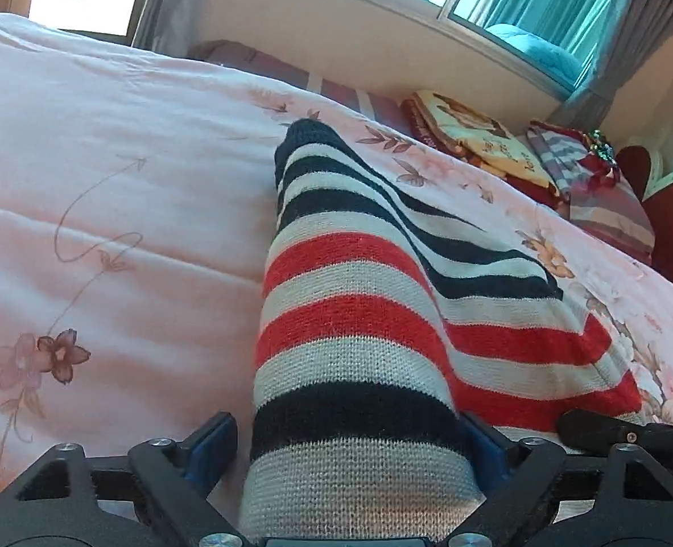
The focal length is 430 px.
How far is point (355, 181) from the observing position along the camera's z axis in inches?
8.26

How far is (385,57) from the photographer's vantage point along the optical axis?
1645 mm

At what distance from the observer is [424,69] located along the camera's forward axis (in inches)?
66.07

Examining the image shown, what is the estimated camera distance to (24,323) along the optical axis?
0.139 metres

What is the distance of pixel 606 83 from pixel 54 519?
2.260 metres

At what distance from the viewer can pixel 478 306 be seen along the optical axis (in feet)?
0.684

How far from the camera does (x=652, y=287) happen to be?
51.1cm

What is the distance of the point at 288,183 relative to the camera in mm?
216

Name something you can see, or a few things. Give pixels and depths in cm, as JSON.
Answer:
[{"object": "bed", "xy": [61, 210], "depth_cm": 18.7}, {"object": "striped knit garment", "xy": [346, 324], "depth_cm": 13.5}]

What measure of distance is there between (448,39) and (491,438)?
1892 millimetres

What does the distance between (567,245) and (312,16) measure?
1.548 m

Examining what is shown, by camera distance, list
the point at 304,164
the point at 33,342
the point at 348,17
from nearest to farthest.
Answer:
the point at 33,342, the point at 304,164, the point at 348,17

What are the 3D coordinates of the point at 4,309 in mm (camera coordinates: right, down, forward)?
(-139, 10, 137)

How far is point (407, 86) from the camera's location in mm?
1721

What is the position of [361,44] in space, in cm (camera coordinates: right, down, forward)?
(9.8, -96.8, 160.9)

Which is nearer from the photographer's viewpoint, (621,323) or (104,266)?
(104,266)

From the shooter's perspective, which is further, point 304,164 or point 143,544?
point 304,164

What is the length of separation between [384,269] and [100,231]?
14.1 centimetres
